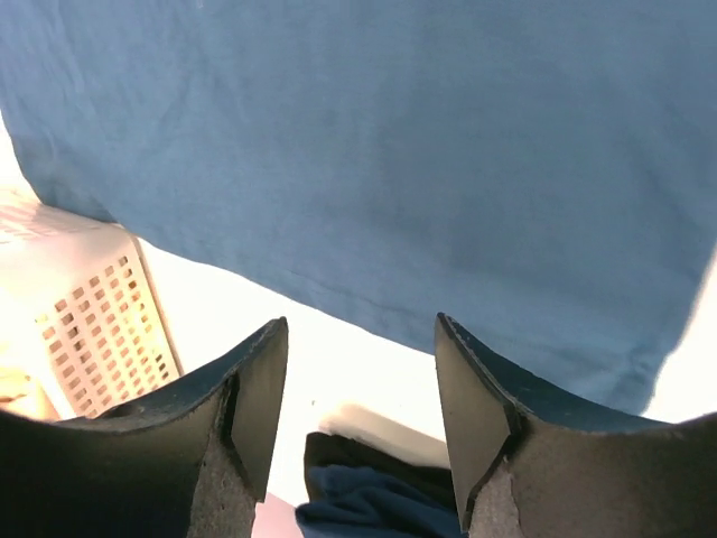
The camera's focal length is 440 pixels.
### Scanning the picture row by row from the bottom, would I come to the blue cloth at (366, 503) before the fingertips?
Yes.

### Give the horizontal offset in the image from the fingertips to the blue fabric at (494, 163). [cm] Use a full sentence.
In the left-right direction, the blue fabric at (494, 163) is displaced from the claw by 5.3 centimetres right.

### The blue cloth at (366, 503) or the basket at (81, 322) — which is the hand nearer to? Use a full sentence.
Measured against the blue cloth at (366, 503) and the basket, the gripper tips sit closer to the blue cloth.

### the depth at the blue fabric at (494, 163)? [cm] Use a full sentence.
The depth at the blue fabric at (494, 163) is 17.3 centimetres.

